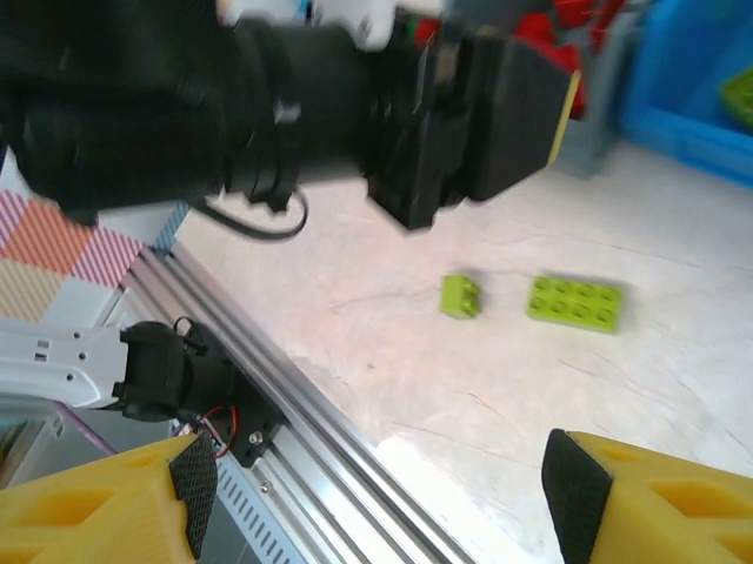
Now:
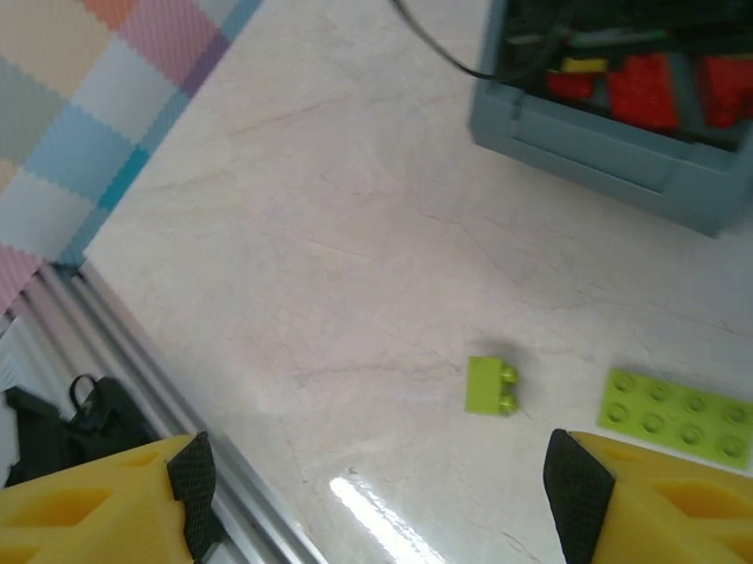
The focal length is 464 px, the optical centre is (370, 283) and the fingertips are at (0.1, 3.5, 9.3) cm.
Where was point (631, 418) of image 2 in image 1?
[545, 306]
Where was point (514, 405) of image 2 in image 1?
[476, 309]
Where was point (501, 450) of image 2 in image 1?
[469, 341]
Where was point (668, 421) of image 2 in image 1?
[567, 304]
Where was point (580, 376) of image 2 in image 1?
[521, 287]
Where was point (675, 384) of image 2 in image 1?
[574, 282]
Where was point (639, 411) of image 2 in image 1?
[550, 301]
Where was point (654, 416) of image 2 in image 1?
[559, 303]
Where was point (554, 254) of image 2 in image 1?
[506, 207]
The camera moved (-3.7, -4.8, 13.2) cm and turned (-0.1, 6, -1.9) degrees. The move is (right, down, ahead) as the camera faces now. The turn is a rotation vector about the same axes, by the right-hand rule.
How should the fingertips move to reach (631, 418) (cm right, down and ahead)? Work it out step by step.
In image 1: (545, 306)
Lens distortion: small
With the camera's turn undone = (545, 306) rotated by (0.1, -6, 1.9) degrees = (491, 309)
Disparity in x = 491 - 631 = -140 px
Pixels from centre = 491 - 370 = 121 px
Depth = (focal length · move right - pixels from centre · move ahead) / disparity = (464 · (-3.7) - 121 · 13.2) / (-140) = (-1716.8 - 1597.2) / (-140) = -3314 / (-140) = 23.7 cm
Right of the camera = (x - centre x) · depth / focal length = (631 - 370) · 23.7 / 464 = 13.3 cm
Down from the camera = (y - centre y) · depth / focal length = (418 - 283) · 23.7 / 464 = 6.9 cm
From the fingertips = (right, down, depth) - fingertips = (13.3, 6.9, 23.7) - (0.1, 3.5, 9.3) = (13.2, 3.4, 14.4) cm
Between the fingers? no
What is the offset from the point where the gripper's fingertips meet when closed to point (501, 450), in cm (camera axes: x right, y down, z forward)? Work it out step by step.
In image 1: (469, 341)
Lens distortion: small
With the camera's turn undone = (469, 341) rotated by (0.1, -6, 1.9) degrees = (417, 342)
Disparity in y = 342 - 450 = -108 px
Pixels from centre = 342 - 283 = 59 px
Depth = (focal length · move down - pixels from centre · move ahead) / disparity = (464 · (-4.8) - 59 · 13.2) / (-108) = (-2227.2 - 778.8) / (-108) = -3006 / (-108) = 27.8 cm
Right of the camera = (x - centre x) · depth / focal length = (501 - 370) · 27.8 / 464 = 7.8 cm
Down from the camera = (y - centre y) · depth / focal length = (450 - 283) · 27.8 / 464 = 10.0 cm
From the fingertips = (right, down, depth) - fingertips = (7.8, 10.0, 27.8) - (0.1, 3.5, 9.3) = (7.7, 6.5, 18.5) cm
Between the fingers? no
